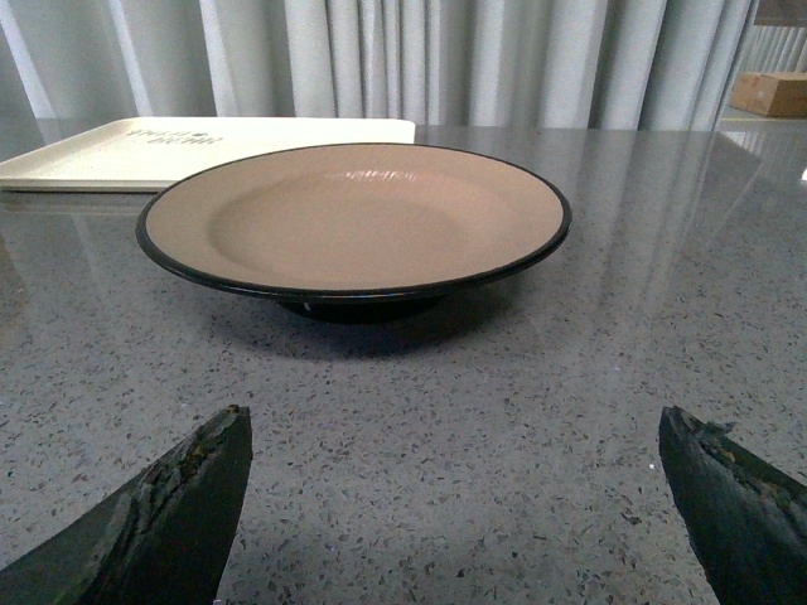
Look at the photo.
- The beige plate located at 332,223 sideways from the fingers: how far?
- Looks like 5 centimeters left.
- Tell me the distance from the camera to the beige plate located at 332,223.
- Roughly 32 centimeters from the viewpoint.
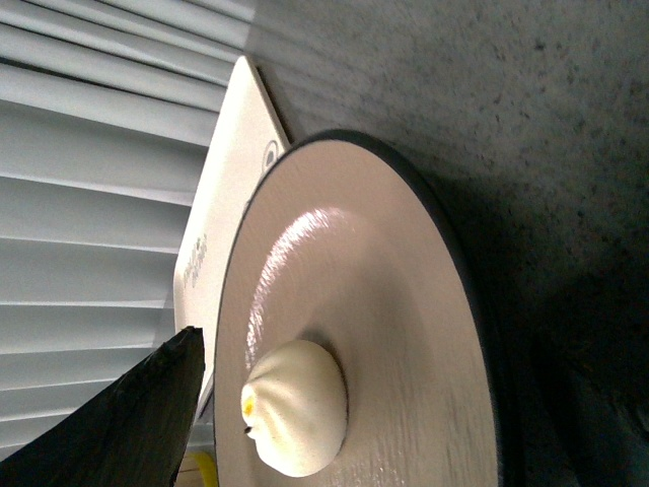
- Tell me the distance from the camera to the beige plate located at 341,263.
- Roughly 20 centimeters from the viewpoint.
